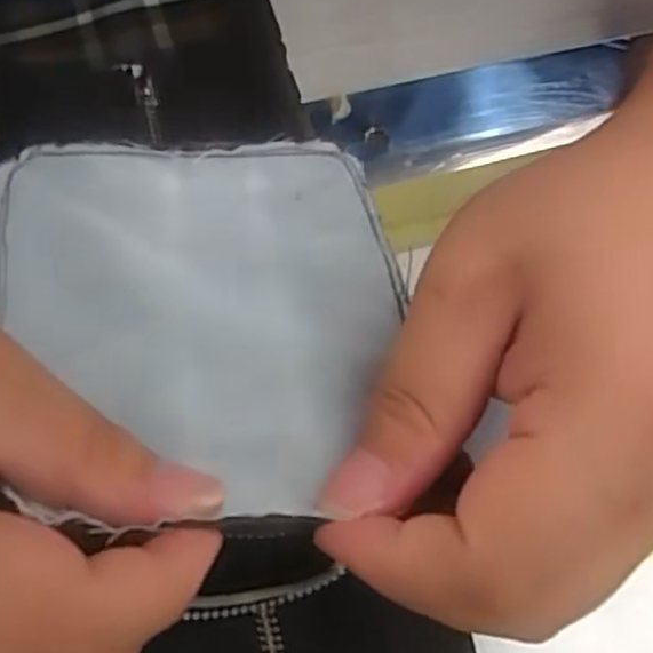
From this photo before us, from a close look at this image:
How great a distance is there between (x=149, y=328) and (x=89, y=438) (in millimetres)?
56

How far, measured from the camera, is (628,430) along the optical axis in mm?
152

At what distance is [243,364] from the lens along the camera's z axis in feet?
0.743

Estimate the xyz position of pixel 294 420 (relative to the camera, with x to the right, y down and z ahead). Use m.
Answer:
(-0.009, 0.025, 0.215)

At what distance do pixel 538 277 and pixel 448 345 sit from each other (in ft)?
0.083

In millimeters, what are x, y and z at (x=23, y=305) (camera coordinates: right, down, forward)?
(-85, -6, 224)

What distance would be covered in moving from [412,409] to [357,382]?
40 mm

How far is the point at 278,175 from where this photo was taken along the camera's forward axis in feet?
0.872

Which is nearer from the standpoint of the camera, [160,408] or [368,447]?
[368,447]

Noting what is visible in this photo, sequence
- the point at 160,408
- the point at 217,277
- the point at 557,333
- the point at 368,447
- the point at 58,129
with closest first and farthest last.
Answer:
the point at 557,333 → the point at 368,447 → the point at 160,408 → the point at 217,277 → the point at 58,129

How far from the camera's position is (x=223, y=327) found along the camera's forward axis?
0.233m

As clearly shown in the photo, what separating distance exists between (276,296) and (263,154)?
0.054m

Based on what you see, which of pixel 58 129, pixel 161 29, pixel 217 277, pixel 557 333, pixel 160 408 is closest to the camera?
pixel 557 333

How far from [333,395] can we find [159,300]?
0.195 ft

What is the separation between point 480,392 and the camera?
185mm

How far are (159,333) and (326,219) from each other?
67 millimetres

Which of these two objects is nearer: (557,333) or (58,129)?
(557,333)

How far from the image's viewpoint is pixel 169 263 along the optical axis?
243mm

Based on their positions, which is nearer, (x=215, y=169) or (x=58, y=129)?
(x=215, y=169)

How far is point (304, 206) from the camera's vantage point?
261 millimetres

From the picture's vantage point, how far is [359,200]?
0.852 ft

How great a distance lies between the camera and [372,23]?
1.133ft

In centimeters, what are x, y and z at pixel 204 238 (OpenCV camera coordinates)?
(-3.8, -2.8, 25.0)
